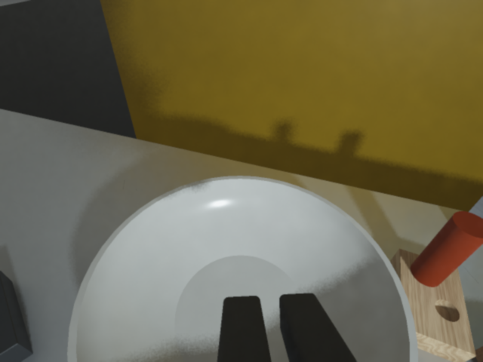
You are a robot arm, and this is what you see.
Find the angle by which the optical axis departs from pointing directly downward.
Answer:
48 degrees
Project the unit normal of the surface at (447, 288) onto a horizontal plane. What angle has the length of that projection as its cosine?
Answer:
90 degrees
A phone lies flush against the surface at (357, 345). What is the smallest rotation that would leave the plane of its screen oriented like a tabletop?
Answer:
39 degrees
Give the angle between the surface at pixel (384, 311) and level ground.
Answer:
63 degrees
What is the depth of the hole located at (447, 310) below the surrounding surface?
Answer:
0.010 m
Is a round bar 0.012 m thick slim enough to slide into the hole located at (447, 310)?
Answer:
yes
